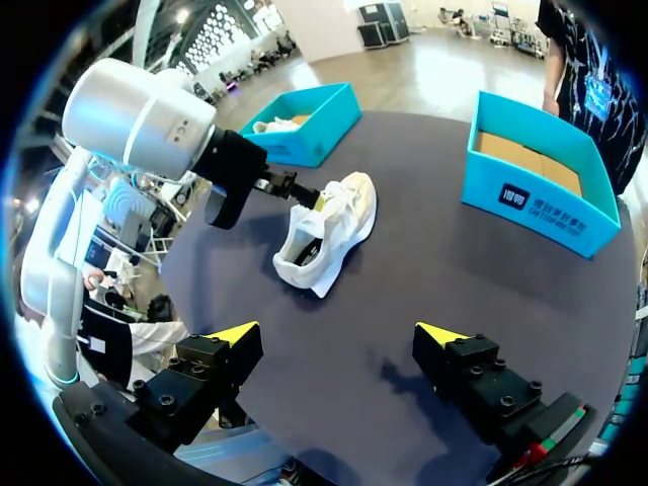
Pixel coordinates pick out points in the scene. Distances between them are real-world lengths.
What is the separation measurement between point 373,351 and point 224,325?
0.38 metres

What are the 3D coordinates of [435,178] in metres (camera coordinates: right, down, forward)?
(0.228, -0.165, 0.443)

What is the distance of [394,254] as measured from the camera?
403 millimetres

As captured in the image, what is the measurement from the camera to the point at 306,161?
1.943 ft

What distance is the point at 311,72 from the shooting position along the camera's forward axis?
11.691 feet

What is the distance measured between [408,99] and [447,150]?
2148 mm

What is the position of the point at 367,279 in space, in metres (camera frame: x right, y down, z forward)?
(0.055, 0.059, 0.401)

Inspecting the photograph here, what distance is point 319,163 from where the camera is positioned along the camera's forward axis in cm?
59.5

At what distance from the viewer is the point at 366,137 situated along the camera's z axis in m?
0.59

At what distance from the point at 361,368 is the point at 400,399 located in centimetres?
9.1

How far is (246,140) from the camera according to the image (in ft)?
0.70

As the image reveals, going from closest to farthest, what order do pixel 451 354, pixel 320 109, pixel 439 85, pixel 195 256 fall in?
pixel 451 354 → pixel 320 109 → pixel 195 256 → pixel 439 85

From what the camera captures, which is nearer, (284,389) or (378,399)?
(378,399)

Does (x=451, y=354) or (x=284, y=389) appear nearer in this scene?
(x=451, y=354)

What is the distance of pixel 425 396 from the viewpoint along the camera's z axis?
0.27 meters

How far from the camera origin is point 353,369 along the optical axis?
334 millimetres

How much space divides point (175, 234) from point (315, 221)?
3.32m
